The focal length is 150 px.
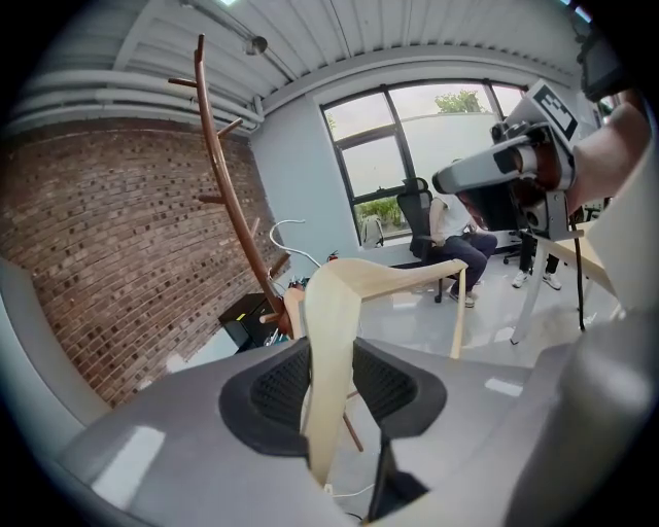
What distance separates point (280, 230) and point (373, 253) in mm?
1429

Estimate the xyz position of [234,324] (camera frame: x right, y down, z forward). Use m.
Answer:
(-0.787, 0.522, 1.120)

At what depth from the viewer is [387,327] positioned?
1.228 metres

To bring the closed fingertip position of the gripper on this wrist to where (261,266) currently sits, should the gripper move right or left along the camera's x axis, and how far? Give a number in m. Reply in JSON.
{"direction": "left", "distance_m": 0.175}

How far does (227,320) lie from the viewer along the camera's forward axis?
1.148 metres

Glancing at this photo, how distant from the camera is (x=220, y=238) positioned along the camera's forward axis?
4.577ft

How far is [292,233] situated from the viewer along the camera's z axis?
2290 mm

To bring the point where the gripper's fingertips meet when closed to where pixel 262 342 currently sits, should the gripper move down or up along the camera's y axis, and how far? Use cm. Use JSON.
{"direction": "down", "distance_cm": 63.4}

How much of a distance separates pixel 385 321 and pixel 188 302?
5.606 feet

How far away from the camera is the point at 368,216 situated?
2.200m

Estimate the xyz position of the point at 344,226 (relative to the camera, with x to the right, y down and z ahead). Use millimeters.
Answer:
(208, -482, 2085)

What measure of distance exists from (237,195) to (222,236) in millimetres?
583

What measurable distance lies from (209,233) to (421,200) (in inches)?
81.75

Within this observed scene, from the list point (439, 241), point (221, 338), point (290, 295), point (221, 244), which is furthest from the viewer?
point (221, 244)

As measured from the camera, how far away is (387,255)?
80.09 inches

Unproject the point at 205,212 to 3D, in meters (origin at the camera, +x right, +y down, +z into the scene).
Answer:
(-1.209, -0.485, 1.243)

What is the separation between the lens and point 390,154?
1.754 m

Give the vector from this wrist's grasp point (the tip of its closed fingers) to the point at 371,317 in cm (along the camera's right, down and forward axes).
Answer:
(39.6, 48.2, 130.8)

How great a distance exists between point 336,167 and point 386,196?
78.7 centimetres

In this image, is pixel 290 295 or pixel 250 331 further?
pixel 250 331

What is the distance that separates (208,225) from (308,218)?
127.5cm

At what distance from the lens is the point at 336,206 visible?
2.003 meters

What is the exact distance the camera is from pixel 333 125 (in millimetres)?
1755

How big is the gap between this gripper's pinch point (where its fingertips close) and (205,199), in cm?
43.9

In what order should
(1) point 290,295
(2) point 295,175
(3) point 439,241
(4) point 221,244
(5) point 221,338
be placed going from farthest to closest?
(2) point 295,175
(4) point 221,244
(5) point 221,338
(3) point 439,241
(1) point 290,295

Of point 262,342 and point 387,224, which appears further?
point 387,224
